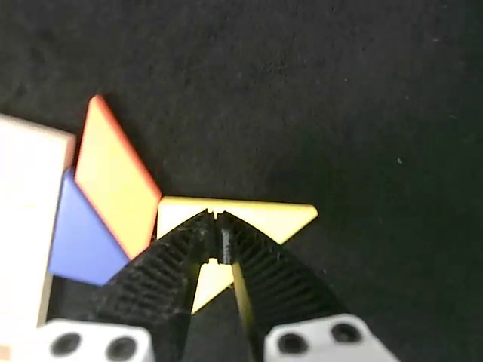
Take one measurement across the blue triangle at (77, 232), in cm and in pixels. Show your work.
True size ~ 2.8 cm
Endpoints: (51, 249), (100, 218)
Apparent size = sqrt((100 - 51)**2 + (249 - 218)**2) = 58 px
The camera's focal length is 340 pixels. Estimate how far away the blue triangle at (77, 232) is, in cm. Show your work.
Distance = focal length * true size / apparent size = 340 * 2.8 / 58 = 16.4 cm
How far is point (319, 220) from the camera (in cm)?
16.3
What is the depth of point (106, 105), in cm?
14.5
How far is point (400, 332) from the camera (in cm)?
18.1
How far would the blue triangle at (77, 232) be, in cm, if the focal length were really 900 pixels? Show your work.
Distance = focal length * true size / apparent size = 900 * 2.8 / 58 = 43.4 cm
